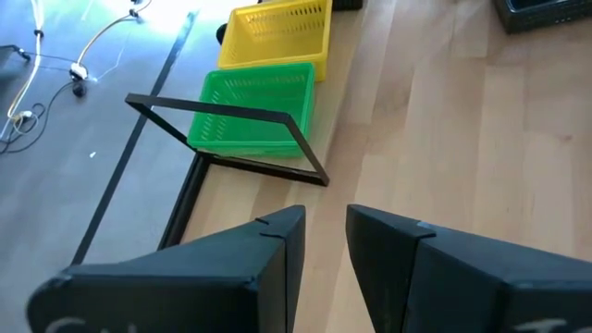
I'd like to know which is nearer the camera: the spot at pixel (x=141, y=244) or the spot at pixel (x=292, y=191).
the spot at pixel (x=292, y=191)
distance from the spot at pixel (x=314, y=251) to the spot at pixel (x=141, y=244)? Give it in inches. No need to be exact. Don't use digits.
fifty-five inches
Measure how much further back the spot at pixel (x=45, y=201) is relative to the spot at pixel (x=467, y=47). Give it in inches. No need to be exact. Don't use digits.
fifty-six inches
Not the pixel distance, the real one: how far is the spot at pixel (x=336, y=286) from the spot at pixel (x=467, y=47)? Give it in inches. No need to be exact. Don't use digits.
sixteen inches
